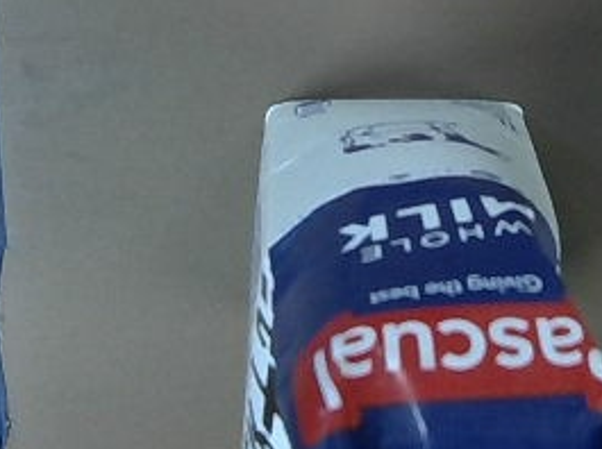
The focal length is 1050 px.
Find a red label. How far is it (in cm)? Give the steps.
Pixel: (480, 350)
Endpoints: (296, 382), (599, 349)
Apparent span = √((599 − 296)² + (382 − 349)²) = 305 px
Actual span ≈ 4.5 cm
Depth = focal length × actual span / apparent span = 1050 × 4.5 / 305 = 15.5 cm
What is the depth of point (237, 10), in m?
0.298
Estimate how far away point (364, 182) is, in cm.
21.0
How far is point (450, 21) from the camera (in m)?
0.303
